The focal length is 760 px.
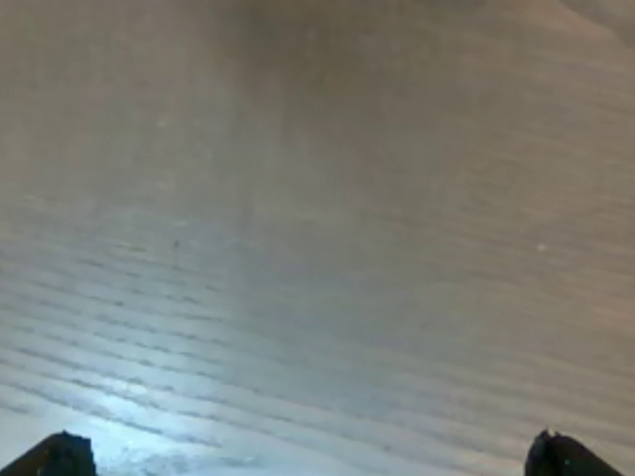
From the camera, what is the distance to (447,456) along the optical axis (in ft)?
0.98

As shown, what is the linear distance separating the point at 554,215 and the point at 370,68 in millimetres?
91

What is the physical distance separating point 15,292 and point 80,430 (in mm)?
57

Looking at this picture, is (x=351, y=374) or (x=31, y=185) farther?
(x=351, y=374)

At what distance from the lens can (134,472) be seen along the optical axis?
287 millimetres

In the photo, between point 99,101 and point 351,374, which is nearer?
point 99,101

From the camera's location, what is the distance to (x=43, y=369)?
0.28m

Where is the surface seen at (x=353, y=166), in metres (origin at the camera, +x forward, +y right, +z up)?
(0.283, 0.013, 0.027)

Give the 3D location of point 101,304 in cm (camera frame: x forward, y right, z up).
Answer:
(27.9, -8.0, -2.4)

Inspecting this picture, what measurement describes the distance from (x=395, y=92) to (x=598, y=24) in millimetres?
82

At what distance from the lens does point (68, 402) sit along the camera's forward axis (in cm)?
28.2

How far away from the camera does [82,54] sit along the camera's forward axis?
268 millimetres

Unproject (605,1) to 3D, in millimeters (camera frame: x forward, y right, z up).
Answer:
(285, 109, 90)

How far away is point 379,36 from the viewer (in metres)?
0.28

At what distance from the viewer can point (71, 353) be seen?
11.01 inches

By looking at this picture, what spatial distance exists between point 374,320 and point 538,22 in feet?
0.42

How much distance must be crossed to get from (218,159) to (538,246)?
0.13 m

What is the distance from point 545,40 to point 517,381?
0.430ft

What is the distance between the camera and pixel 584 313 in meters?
0.30

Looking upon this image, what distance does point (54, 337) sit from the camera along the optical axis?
0.28m
